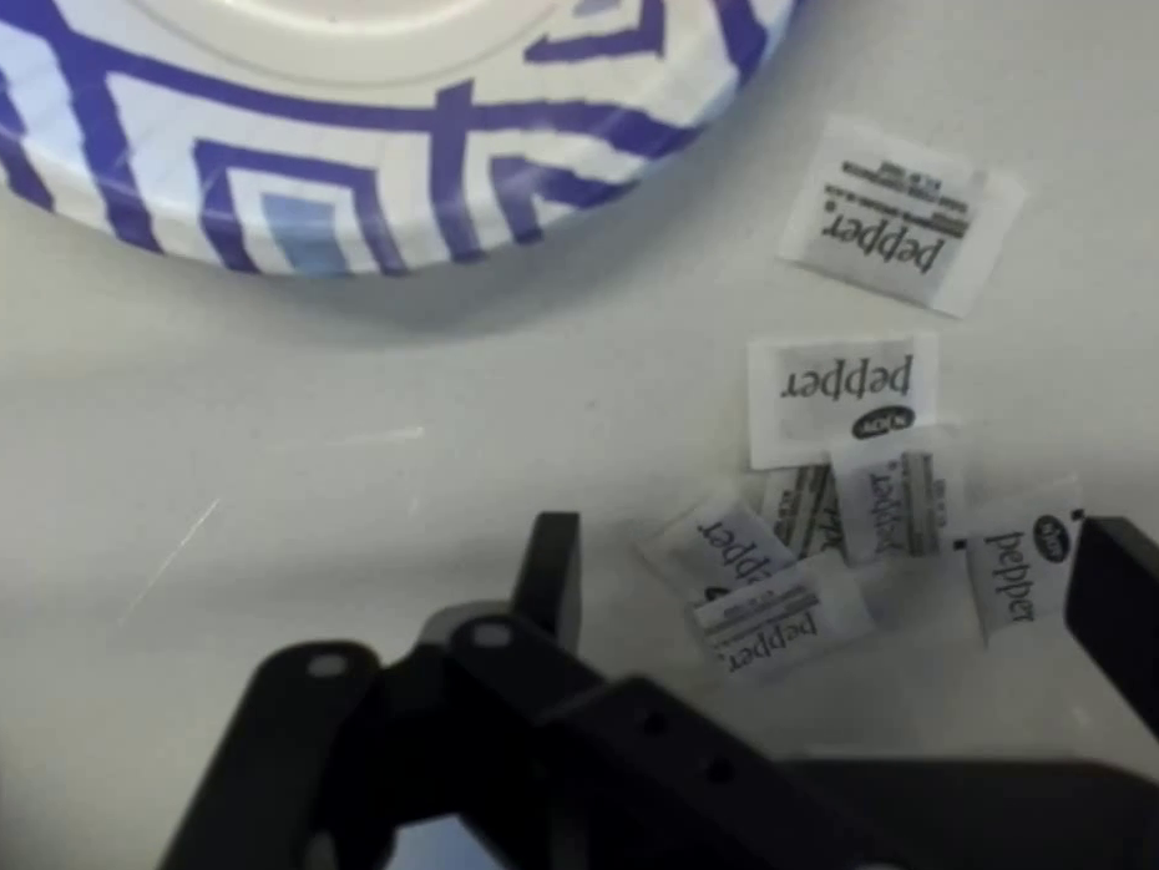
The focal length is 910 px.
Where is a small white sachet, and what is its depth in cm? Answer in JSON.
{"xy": [901, 216], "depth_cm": 16.3}
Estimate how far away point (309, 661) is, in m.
0.11
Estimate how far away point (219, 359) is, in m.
0.17
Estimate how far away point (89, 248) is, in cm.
16.2
